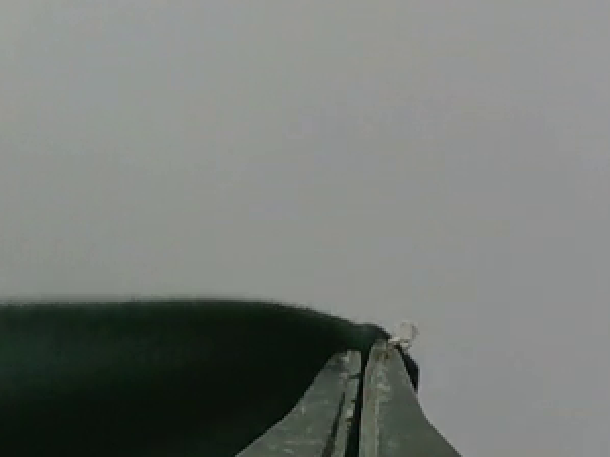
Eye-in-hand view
Report the depth value at the point at (x=368, y=11).
A) 112.7 cm
B) 19.8 cm
C) 35.3 cm
D) 63.1 cm
D)

Distance from camera: which is greater, the point at (x=347, y=233) or the point at (x=286, y=425)?
A) the point at (x=286, y=425)
B) the point at (x=347, y=233)
B)

how far is the point at (x=347, y=233) from the point at (x=186, y=388) in real life
A) 54.3 cm
B) 25.5 cm
C) 244.9 cm
D) 115.3 cm
A)

Distance of the point at (x=186, y=388) from the lens?
A) 58.6 cm
B) 15.0 cm
C) 23.6 cm
D) 37.2 cm
B)

Camera-to-point at (x=586, y=294) range?
A) 63.0 cm
B) 21.7 cm
C) 37.0 cm
D) 107.4 cm
A)

Range to the point at (x=225, y=45)?
A) 114.3 cm
B) 68.0 cm
C) 40.4 cm
B)

Straight-line distance, the point at (x=225, y=45) to the point at (x=431, y=335)?
A) 16.1 cm
B) 29.9 cm
B)

